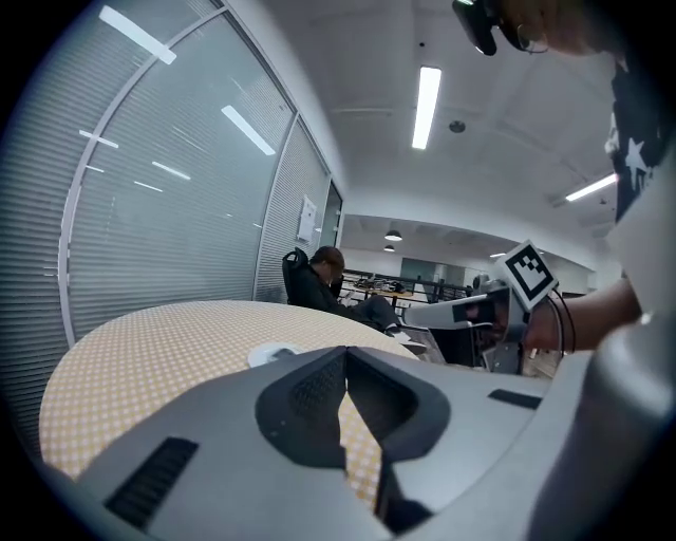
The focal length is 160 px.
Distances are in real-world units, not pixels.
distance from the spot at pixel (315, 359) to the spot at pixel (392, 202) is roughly 130.3 in
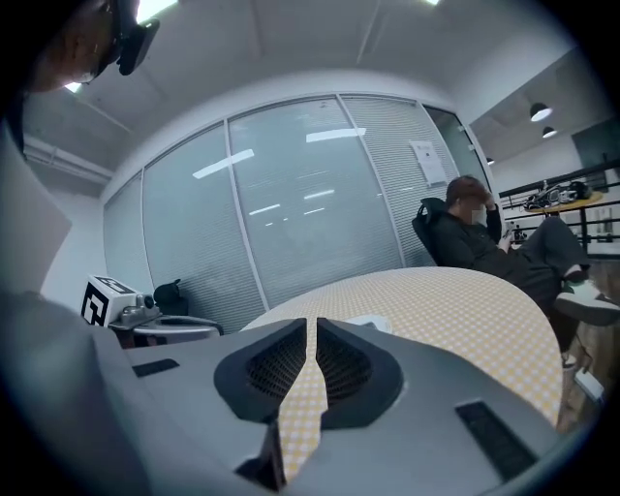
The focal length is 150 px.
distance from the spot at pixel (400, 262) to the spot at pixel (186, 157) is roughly 81.6 in
